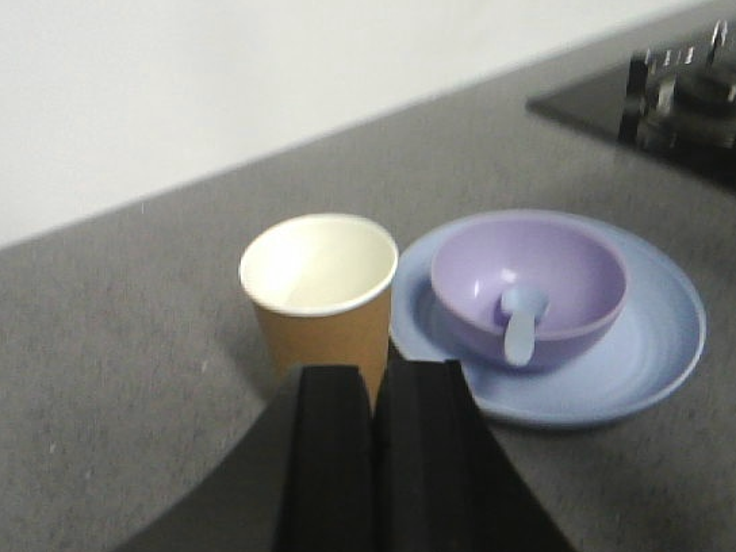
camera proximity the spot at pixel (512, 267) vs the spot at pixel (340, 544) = spot at pixel (340, 544)
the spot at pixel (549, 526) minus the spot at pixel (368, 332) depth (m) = -0.291
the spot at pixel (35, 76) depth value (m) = 0.590
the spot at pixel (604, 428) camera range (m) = 0.429
